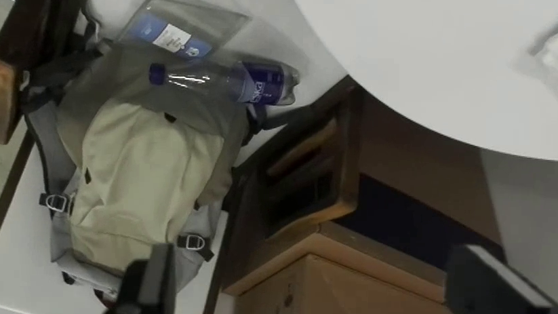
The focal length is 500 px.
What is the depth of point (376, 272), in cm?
95.8
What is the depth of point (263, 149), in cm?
100.2
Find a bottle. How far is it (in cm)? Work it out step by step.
Pixel: (258, 83)
Edges: (149, 77), (295, 85)
Size in the image = sqrt((295 - 149)**2 + (85 - 77)**2) = 146 px
True size ~ 23.1 cm
Depth = focal length * true size / size in the image = 500 * 23.1 / 146 = 79.1 cm
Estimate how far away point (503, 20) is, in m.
0.526
